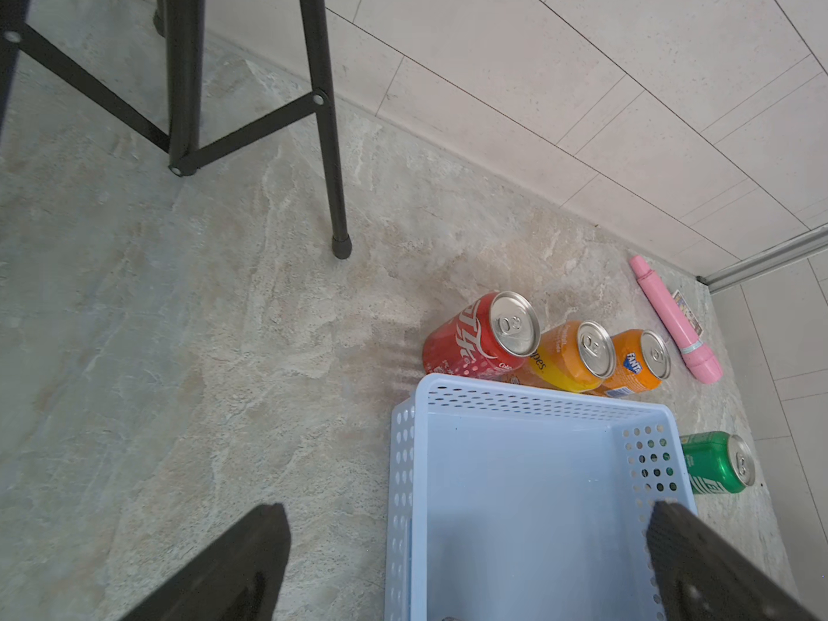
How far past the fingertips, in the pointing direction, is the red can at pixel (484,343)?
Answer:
19.7 cm
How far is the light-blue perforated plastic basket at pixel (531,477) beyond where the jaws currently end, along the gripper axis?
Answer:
22.1 cm
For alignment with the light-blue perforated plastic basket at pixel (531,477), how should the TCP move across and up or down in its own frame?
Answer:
right 6.3 cm and down 25.6 cm
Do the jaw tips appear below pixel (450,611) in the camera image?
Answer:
no
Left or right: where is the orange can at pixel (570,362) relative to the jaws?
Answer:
right
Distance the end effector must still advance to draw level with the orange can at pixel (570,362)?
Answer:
22.9 cm
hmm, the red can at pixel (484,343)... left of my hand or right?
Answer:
right
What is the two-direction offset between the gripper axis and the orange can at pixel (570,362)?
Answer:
right 9.1 cm and down 12.5 cm
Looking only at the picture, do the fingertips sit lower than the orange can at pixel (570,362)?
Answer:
yes
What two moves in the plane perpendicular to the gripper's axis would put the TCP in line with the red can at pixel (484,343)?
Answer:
right 1.1 cm and down 8.4 cm
